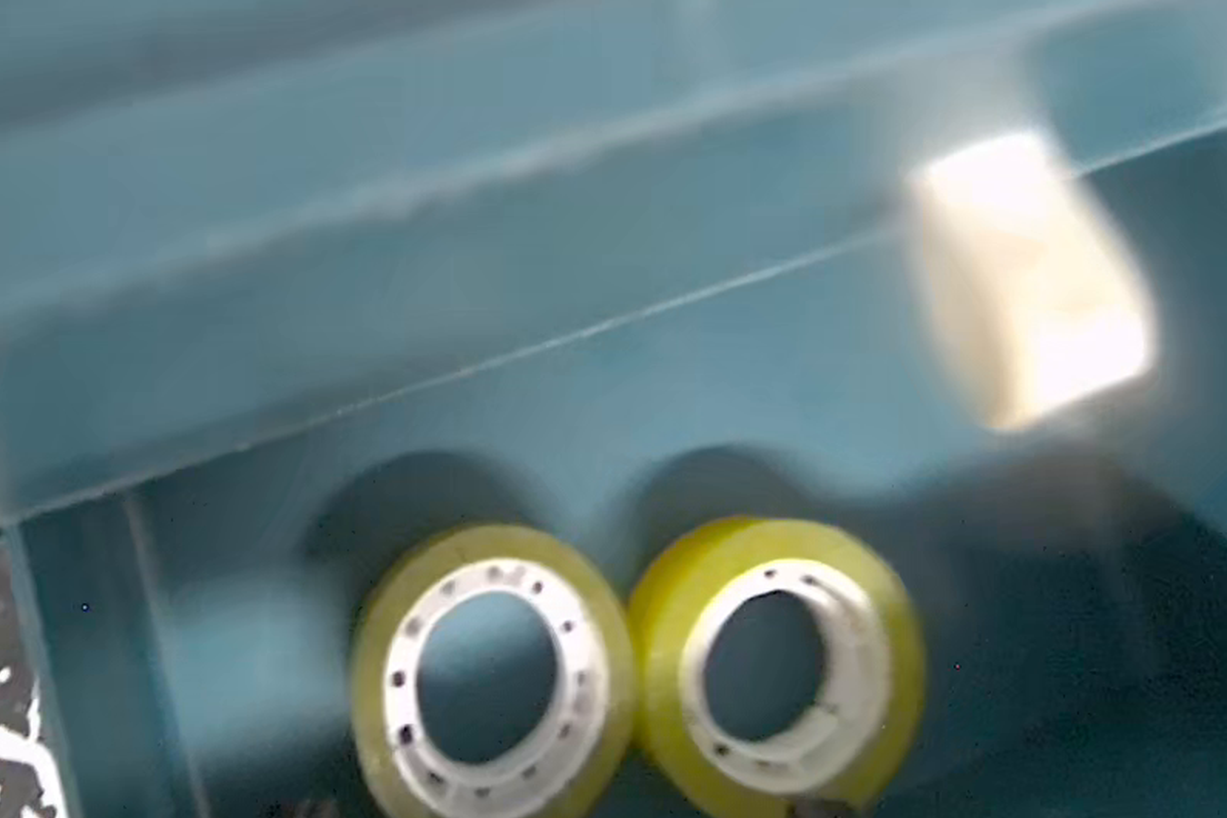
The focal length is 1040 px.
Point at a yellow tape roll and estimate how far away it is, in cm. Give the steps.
Position in the image: (834, 758)
Opposite edges: (643, 686), (925, 665)
Apparent size = sqrt((925 - 643)^2 + (686 - 665)^2) = 283 px
Real size: about 4.8 cm
Depth = focal length * real size / apparent size = 1040 * 4.8 / 283 = 17.6 cm
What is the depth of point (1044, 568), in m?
0.201
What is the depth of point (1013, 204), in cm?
8.4
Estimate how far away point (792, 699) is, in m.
0.182
